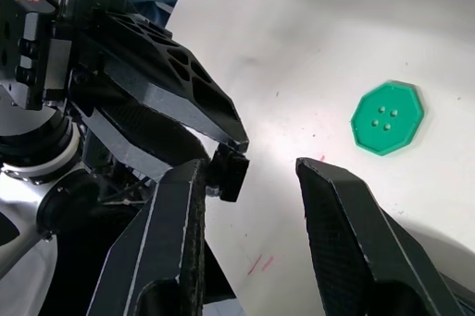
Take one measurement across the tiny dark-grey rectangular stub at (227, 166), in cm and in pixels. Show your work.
True size: about 1.5 cm
Edge pixels: (217, 196), (234, 150)
Size in the image = sqrt((234 - 217)^2 + (196 - 150)^2) = 49 px
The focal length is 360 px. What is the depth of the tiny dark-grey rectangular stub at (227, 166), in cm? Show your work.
Depth = focal length * true size / size in the image = 360 * 1.5 / 49 = 11.0 cm
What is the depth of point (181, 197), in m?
0.07
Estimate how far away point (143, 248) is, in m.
0.06
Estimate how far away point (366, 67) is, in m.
0.24
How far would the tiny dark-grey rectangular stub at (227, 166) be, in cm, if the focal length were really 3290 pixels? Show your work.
Depth = focal length * true size / size in the image = 3290 * 1.5 / 49 = 100.7 cm
